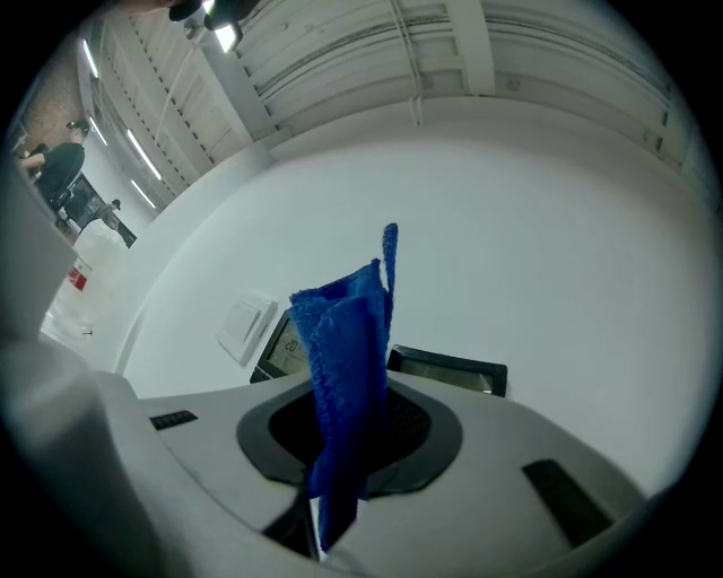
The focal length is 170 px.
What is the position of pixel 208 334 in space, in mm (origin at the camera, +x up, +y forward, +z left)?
(-85, 229, 263)

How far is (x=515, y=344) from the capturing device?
0.104 m

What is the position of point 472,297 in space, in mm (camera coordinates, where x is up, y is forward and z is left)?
(-11, 139, -101)

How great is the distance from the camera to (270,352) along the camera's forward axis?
0.508 ft

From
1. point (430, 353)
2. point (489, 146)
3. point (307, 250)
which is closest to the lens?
point (430, 353)

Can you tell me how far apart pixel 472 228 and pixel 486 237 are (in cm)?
2.1

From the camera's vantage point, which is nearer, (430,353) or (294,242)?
(430,353)

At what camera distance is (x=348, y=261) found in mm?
214

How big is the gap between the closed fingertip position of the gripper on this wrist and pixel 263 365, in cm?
10.4

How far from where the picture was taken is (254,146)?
1.065 m

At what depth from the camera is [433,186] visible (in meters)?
0.262

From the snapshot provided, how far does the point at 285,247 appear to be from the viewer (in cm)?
28.4

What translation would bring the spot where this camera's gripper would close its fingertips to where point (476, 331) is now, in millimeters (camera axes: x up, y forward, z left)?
(15, 16, -101)

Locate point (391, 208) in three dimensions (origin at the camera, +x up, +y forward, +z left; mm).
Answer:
(123, 256, -48)

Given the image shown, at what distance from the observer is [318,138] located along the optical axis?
3.276ft

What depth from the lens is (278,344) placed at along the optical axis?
15.7cm

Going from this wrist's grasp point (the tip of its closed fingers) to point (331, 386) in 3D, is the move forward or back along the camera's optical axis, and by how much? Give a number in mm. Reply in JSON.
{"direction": "back", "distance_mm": 47}

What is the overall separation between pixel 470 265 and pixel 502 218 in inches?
4.02

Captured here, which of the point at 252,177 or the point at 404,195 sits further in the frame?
the point at 252,177

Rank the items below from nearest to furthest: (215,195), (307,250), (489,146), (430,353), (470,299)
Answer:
(430,353), (470,299), (307,250), (489,146), (215,195)

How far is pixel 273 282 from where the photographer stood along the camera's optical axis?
0.784 feet

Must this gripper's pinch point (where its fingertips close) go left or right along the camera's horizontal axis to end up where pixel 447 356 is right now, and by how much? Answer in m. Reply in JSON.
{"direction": "right", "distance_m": 0.070}

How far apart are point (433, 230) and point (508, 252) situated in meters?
0.092

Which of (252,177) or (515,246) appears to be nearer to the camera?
(515,246)

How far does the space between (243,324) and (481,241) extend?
1.026ft

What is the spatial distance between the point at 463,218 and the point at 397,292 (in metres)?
0.143

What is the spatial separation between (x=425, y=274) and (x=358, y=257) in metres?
0.085
